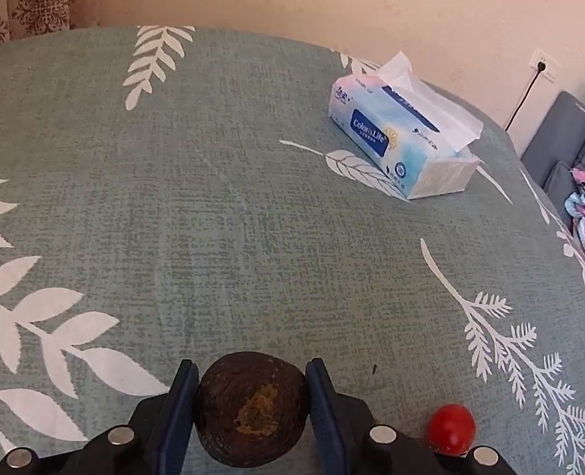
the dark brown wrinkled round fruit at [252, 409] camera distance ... 0.100 m
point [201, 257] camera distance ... 0.180 m
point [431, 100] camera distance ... 0.285 m
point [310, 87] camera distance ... 0.341 m
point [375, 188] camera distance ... 0.265 m
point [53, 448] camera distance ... 0.098 m
